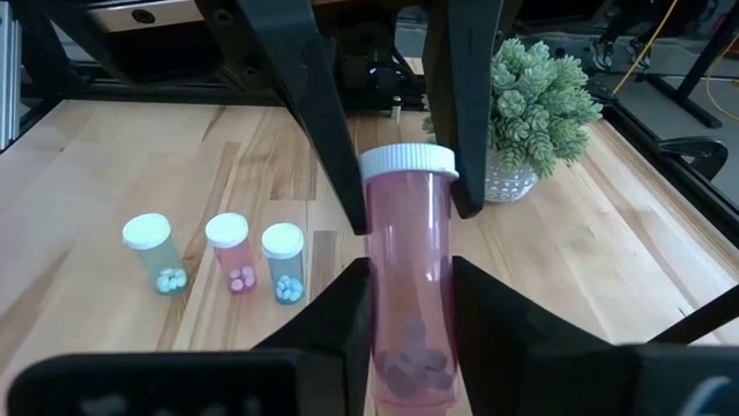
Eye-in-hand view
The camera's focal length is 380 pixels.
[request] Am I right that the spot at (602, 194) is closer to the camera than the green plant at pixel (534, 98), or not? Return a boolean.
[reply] false
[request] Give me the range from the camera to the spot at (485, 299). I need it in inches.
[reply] 3.0 in
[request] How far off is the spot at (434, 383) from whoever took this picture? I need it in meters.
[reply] 0.090 m
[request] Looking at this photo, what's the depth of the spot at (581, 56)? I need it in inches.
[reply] 115.9 in
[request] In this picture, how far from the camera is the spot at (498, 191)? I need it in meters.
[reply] 0.354 m
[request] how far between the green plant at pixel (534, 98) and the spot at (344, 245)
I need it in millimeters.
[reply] 196 mm
